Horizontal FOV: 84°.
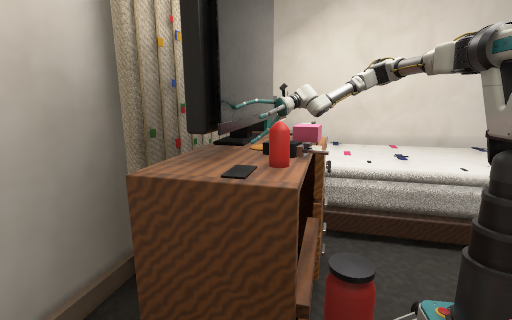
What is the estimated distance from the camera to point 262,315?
829 mm

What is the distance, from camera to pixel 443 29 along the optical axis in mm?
2945

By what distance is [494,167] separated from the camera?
75.9 centimetres

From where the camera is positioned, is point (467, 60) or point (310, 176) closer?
point (467, 60)

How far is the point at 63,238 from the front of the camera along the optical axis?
4.449 feet

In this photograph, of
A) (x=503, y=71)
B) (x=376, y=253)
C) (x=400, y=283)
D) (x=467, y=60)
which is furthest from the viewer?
(x=376, y=253)

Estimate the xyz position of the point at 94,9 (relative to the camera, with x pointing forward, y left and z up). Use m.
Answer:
(1.461, 0.835, 0.779)

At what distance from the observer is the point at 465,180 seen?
77.63 inches

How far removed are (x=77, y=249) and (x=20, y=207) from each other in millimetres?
385

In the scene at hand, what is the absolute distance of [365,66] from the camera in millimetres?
3203

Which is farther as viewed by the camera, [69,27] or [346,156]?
[346,156]

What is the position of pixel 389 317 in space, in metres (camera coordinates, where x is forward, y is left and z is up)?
(1.426, -0.674, -0.795)

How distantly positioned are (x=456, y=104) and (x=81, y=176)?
352.6 cm

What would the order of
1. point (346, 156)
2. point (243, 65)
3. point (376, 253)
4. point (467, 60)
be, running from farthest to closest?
point (346, 156) > point (376, 253) > point (243, 65) > point (467, 60)

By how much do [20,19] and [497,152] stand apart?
5.689ft

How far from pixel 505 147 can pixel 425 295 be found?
3.770 ft

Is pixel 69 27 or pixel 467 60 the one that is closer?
pixel 467 60

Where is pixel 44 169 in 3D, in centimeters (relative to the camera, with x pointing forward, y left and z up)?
(124.8, 93.4, -4.2)

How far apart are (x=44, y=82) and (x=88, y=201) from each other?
614 mm

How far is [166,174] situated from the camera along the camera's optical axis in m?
0.854

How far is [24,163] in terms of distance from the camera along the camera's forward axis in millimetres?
1164

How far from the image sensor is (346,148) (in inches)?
117.21

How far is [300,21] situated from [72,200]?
2973 millimetres
